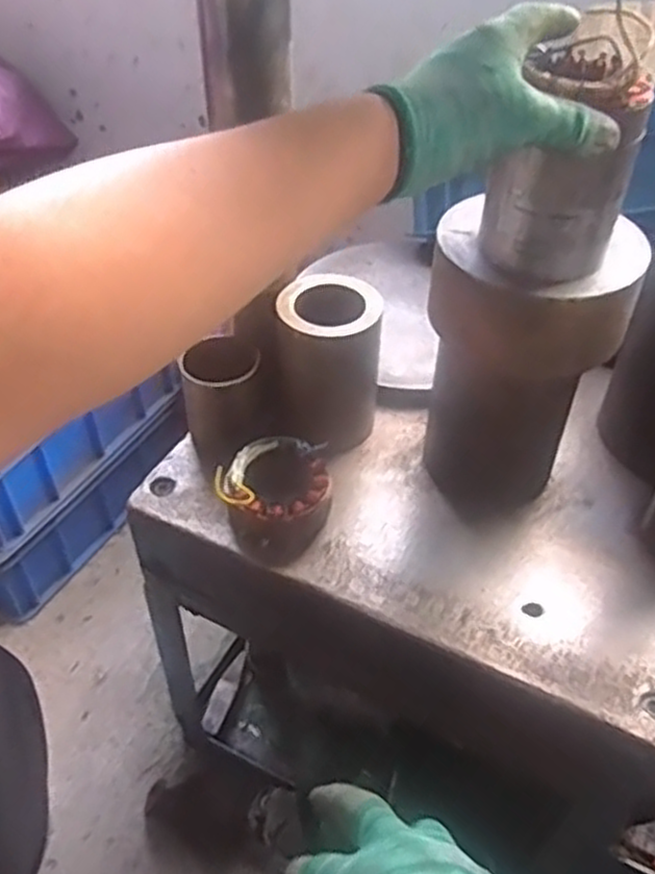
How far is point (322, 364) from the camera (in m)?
0.643
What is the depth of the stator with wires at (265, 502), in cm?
63.9
